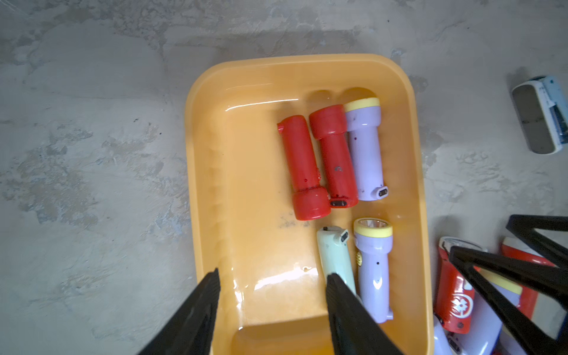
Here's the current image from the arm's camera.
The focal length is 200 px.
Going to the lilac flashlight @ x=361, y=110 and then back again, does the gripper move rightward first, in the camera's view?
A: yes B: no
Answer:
A: yes
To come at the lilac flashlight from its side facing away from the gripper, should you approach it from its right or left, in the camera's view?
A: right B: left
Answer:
A: right
